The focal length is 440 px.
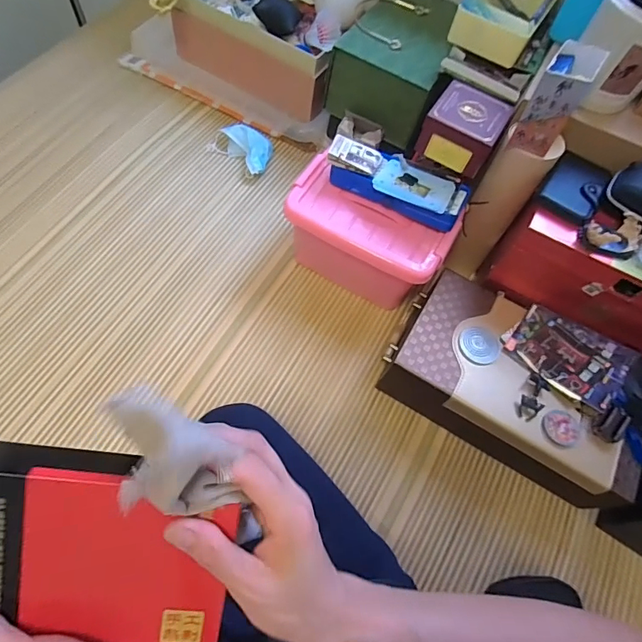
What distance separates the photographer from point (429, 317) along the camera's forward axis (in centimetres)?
66.5

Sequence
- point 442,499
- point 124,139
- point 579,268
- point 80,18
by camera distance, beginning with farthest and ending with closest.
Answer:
point 80,18 → point 124,139 → point 442,499 → point 579,268

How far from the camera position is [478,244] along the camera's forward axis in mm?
768

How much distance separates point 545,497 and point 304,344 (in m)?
0.434

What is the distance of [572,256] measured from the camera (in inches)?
23.33

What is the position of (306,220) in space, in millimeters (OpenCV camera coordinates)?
(-25, -157, 676)

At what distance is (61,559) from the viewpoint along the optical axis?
9.85 inches

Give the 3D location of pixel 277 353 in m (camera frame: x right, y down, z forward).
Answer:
(-0.075, 0.053, 0.729)

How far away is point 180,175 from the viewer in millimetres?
869

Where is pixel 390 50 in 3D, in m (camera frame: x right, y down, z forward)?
(0.118, -0.475, 0.771)

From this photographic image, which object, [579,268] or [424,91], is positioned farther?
[424,91]

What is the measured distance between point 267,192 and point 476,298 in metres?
0.444

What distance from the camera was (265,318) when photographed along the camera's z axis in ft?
2.465

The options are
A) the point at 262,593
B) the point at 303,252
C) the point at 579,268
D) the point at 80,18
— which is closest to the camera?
the point at 262,593

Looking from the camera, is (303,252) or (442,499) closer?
(442,499)

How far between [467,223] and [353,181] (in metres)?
0.205

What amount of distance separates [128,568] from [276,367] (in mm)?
464

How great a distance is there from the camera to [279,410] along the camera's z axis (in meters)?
0.693

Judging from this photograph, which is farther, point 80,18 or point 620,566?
point 80,18

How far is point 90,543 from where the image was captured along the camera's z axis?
25.5cm

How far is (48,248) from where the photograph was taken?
2.545ft

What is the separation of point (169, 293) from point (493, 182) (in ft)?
1.837

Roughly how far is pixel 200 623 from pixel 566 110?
0.629 m
